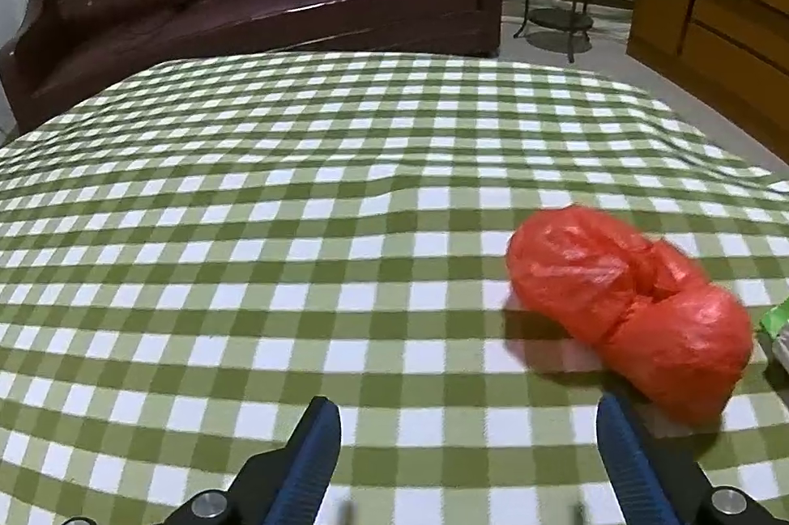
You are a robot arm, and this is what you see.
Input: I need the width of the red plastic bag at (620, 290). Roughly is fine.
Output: 0.04 meters
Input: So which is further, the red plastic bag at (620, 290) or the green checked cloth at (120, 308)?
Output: The green checked cloth
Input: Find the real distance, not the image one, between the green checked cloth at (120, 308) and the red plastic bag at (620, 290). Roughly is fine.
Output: 0.21 meters
